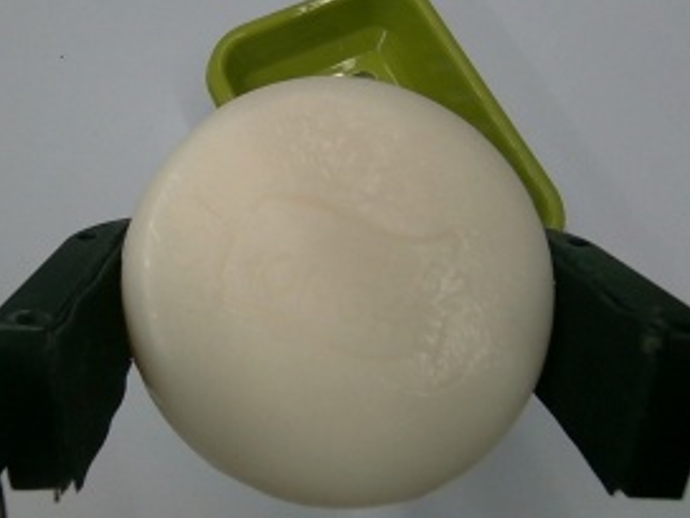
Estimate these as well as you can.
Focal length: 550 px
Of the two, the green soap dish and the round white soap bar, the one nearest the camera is the round white soap bar.
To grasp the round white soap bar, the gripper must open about 2.3 inches.
